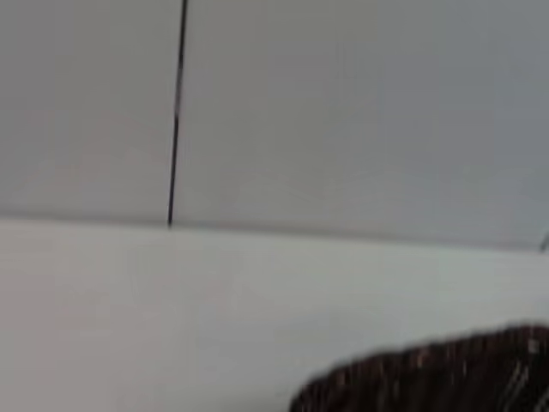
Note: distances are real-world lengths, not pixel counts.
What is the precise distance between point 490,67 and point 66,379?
1.420 feet

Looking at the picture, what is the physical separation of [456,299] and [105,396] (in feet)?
1.105

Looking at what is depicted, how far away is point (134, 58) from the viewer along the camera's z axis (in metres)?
0.422

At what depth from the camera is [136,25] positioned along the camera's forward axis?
407mm

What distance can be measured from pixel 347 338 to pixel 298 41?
256 millimetres

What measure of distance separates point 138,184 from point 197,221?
74 millimetres

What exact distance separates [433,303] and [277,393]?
19.4 centimetres

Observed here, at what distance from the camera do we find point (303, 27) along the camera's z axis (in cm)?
42.6

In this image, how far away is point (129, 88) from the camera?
1.435ft

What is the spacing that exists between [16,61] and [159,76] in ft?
0.356

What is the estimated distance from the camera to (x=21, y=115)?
438 mm

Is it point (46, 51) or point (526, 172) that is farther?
point (526, 172)

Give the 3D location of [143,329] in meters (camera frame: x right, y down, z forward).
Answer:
(-0.102, 0.099, 0.430)

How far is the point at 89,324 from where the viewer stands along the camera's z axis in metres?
0.423

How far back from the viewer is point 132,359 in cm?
40.5

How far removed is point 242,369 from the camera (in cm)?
41.3

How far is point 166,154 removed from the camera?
482 millimetres

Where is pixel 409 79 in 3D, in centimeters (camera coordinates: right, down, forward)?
(12.5, -11.4, 46.7)

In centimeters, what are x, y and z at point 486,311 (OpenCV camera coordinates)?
(21.2, 10.0, 51.4)
